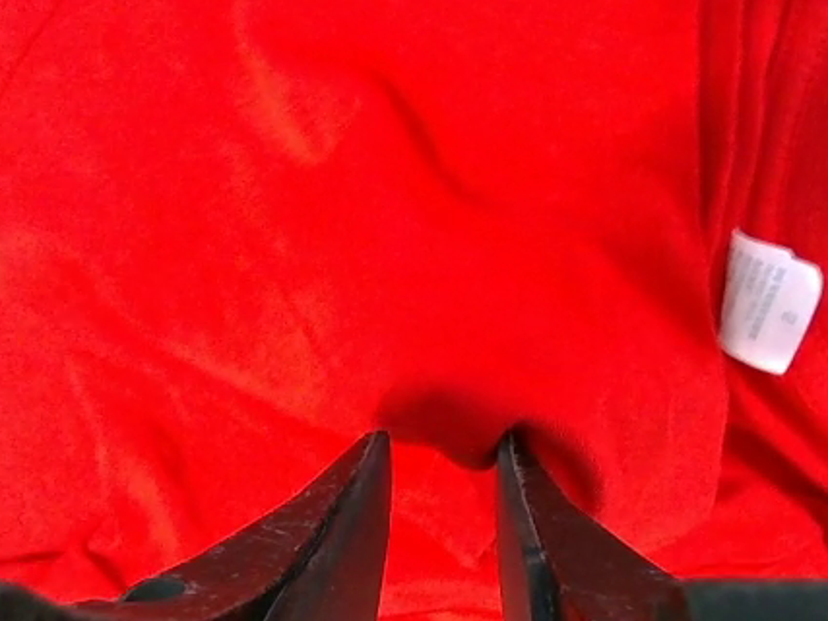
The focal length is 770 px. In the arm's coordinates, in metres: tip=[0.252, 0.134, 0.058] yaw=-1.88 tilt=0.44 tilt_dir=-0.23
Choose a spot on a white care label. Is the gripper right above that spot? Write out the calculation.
White care label: pixel (768, 299)
Spot straight below the gripper: (448, 399)
Error right in the picture ≈ 0.070 m
Error up in the picture ≈ 0.019 m
Picture right, in the arm's axes = (cos(yaw), sin(yaw)) = (cos(-1.88), sin(-1.88)) = (-0.304, -0.953)
Picture up, in the arm's axes = (-sin(yaw), cos(yaw)) = (0.953, -0.304)
Move = error right × picture right + error up × picture up = 0.070 × (-0.304, -0.953) + 0.019 × (0.953, -0.304) = (-0.003, -0.072) m
Goal = tip + move = (0.252, 0.134) + (-0.003, -0.072) = (0.249, 0.062) m
Length of the move = √((-0.003)² + (-0.072)²) = 0.072 m
Lined up (within 0.02 m)? 0.072 ≥ 0.02, so no
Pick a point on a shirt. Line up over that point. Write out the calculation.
Shirt: pixel (317, 187)
Spot straight below the gripper: (448, 399)
Error right in the picture ≈ -0.028 m
Error up in the picture ≈ 0.045 m
Picture right, in the arm's axes = (cos(yaw), sin(yaw)) = (cos(-1.88), sin(-1.88)) = (-0.304, -0.953)
Picture up, in the arm's axes = (-sin(yaw), cos(yaw)) = (0.953, -0.304)
Move = error right × picture right + error up × picture up = -0.028 × (-0.304, -0.953) + 0.045 × (0.953, -0.304) = (0.051, 0.013) m
Goal = tip + move = (0.252, 0.134) + (0.051, 0.013) = (0.303, 0.147) m
Length of the move = √(0.051² + 0.013²) = 0.053 m
Lined up to begin with (within 0.02 m)? 0.053 ≥ 0.02, so no
